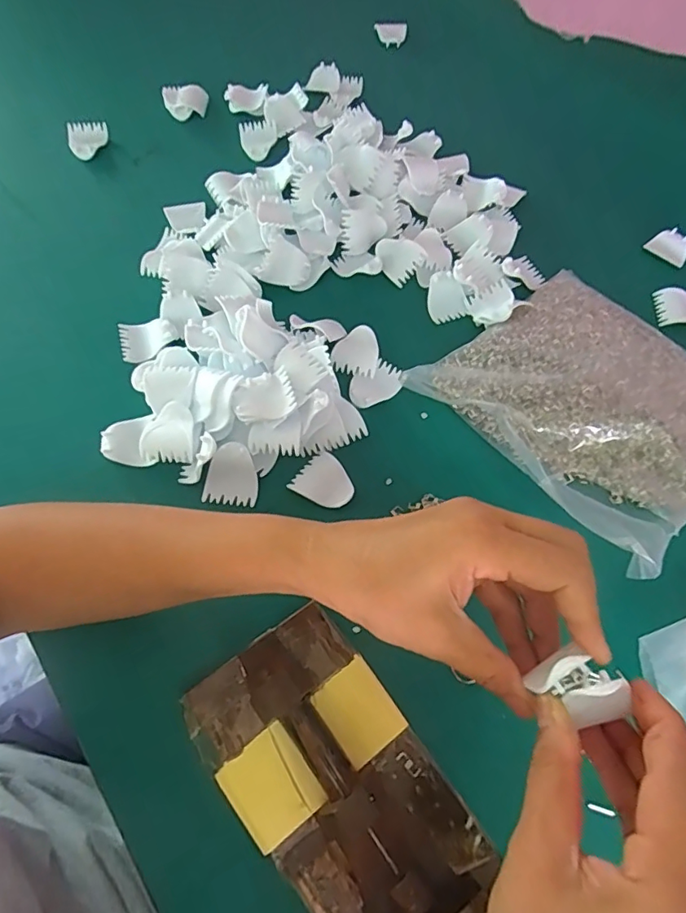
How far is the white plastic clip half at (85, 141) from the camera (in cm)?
56.5
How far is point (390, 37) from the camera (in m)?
0.699
